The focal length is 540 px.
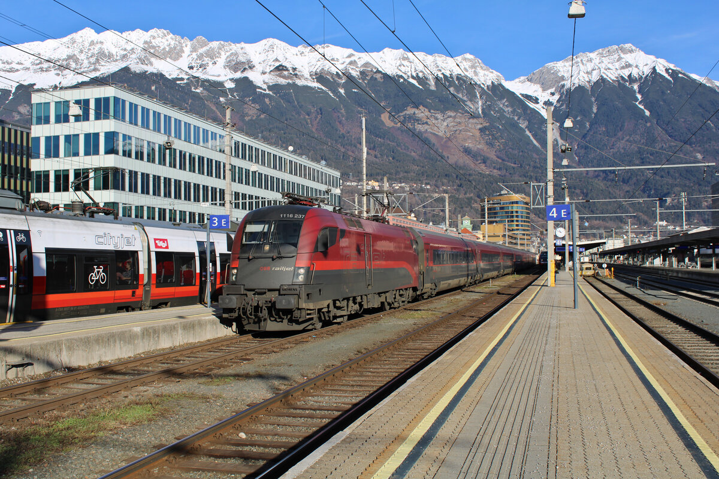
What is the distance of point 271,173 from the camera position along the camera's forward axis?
66500 mm

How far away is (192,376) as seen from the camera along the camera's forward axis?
9.64 m

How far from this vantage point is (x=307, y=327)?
15.1 metres

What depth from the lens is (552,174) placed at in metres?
30.0

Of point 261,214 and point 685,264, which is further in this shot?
point 685,264

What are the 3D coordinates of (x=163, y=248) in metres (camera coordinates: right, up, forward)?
(-6.83, -0.30, 19.02)

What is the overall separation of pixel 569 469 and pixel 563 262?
75789mm

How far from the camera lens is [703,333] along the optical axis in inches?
567

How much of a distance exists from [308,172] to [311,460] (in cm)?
7146

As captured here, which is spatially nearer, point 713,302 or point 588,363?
point 588,363

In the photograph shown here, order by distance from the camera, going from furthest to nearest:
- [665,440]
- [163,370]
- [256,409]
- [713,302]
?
[713,302] > [163,370] > [256,409] > [665,440]

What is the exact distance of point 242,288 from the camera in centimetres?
1395

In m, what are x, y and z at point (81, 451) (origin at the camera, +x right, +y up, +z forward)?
(-3.01, -2.29, 5.90)

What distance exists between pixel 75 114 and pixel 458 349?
1559 inches

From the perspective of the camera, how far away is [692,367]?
32.4ft

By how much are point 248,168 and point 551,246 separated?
40217 mm

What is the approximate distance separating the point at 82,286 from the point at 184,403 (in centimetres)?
962

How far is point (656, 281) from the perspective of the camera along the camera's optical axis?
45.1 meters

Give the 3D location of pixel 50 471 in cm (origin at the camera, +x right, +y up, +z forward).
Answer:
(-304, -228, 535)

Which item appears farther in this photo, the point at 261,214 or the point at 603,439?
the point at 261,214

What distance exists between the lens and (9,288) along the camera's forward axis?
43.4 feet

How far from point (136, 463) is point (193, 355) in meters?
6.69

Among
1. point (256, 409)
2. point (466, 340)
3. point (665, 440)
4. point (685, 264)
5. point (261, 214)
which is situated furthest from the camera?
point (685, 264)
